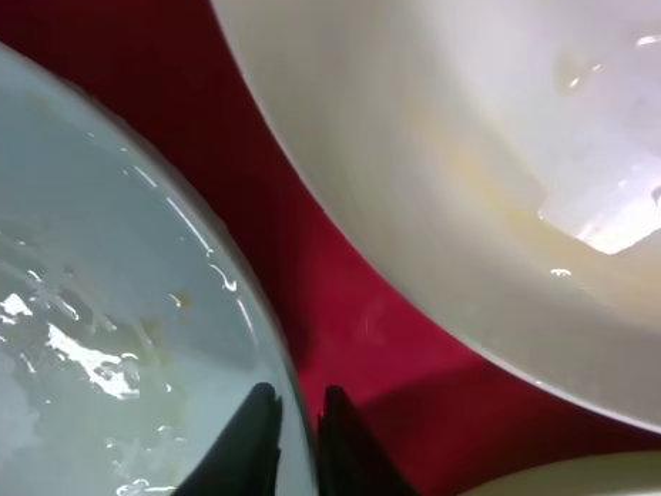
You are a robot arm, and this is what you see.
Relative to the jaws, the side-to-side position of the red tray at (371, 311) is 1.6 centimetres right.
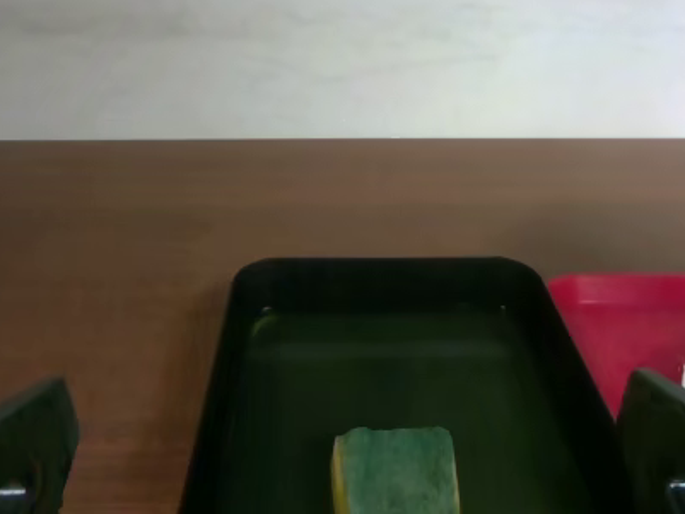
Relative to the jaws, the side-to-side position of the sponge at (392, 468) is 1.8 centimetres right.
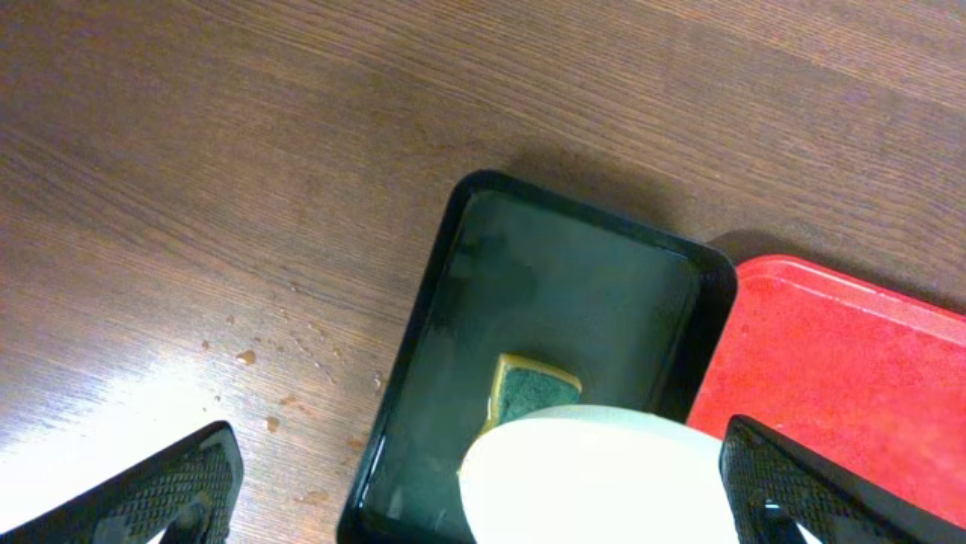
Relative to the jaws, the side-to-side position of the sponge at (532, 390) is 3.0 centimetres right.
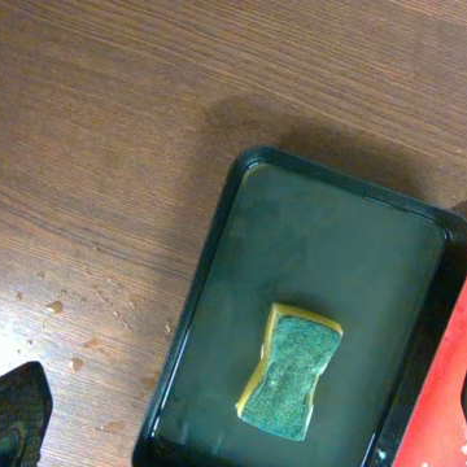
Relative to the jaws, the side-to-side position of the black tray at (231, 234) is 2.3 centimetres left.
